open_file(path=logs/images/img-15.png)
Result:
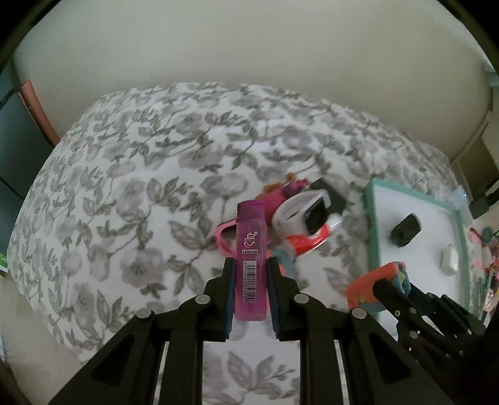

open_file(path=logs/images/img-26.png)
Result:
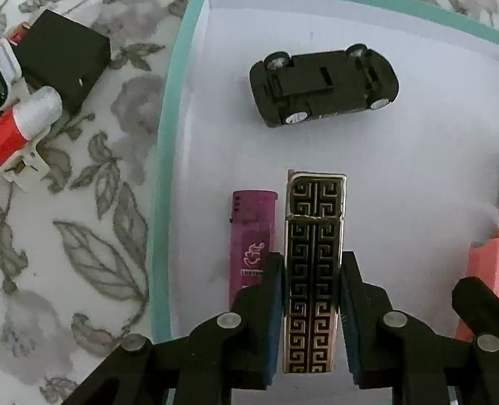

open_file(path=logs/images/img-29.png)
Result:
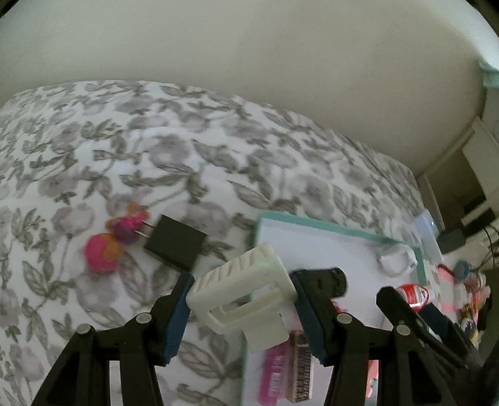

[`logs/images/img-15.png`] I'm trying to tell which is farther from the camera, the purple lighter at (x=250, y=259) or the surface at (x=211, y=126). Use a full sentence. Between the purple lighter at (x=250, y=259) and the surface at (x=211, y=126), the one lying at greater depth is the surface at (x=211, y=126).
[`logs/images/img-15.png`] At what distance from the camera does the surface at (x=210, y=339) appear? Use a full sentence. The z-distance from the camera to the surface at (x=210, y=339) is 0.067 metres.
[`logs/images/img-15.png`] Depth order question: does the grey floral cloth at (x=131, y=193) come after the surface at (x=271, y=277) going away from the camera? yes
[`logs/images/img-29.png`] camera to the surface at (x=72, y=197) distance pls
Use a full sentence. The camera sees the surface at (x=72, y=197) at a depth of 0.200 metres.
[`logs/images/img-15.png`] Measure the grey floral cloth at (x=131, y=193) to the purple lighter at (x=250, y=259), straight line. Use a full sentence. Measured in 3D, the distance from the grey floral cloth at (x=131, y=193) to the purple lighter at (x=250, y=259) is 0.250 metres.
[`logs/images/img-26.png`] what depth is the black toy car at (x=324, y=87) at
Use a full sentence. The black toy car at (x=324, y=87) is at a depth of 0.130 metres.
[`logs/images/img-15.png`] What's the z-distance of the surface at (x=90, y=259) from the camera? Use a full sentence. The surface at (x=90, y=259) is at a depth of 0.215 metres.
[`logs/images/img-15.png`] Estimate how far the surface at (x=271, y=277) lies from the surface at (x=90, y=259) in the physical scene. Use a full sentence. The distance separating the surface at (x=90, y=259) and the surface at (x=271, y=277) is roughly 0.283 metres.
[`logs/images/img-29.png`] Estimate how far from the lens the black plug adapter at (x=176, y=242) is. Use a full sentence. Measured from the camera, the black plug adapter at (x=176, y=242) is 0.179 metres away.
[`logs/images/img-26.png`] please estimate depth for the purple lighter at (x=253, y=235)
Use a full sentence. The picture puts the purple lighter at (x=253, y=235) at a depth of 0.132 metres.
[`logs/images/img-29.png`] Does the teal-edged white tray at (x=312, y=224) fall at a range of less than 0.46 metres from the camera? yes
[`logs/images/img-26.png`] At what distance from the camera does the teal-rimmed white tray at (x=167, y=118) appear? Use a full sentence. From the lens, the teal-rimmed white tray at (x=167, y=118) is about 0.126 metres away.
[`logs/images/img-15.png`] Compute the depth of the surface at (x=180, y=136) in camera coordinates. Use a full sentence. The camera sees the surface at (x=180, y=136) at a depth of 0.324 metres.
